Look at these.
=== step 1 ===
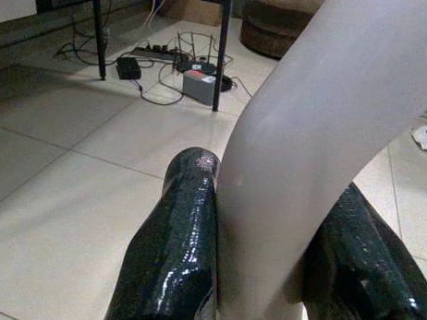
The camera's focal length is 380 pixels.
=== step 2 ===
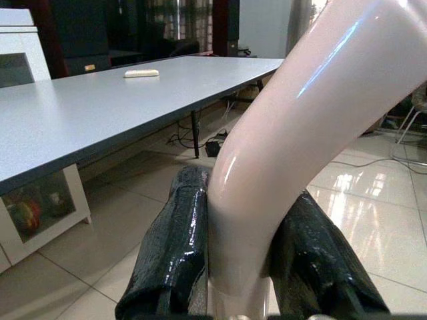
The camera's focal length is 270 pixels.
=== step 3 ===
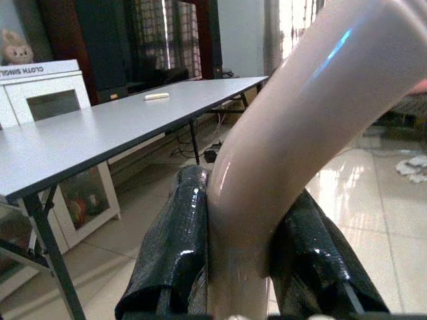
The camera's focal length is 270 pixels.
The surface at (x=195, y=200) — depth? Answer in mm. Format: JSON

{"value_mm": 71}

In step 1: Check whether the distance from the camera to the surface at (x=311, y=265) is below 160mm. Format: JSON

{"value": true}

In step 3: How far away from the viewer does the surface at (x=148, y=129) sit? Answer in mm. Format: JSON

{"value_mm": 728}

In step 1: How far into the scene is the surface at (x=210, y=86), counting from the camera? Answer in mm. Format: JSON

{"value_mm": 1452}

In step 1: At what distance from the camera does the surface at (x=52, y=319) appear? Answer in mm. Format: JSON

{"value_mm": 740}

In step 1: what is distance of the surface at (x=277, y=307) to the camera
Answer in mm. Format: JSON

{"value_mm": 74}

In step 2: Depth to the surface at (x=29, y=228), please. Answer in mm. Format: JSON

{"value_mm": 985}

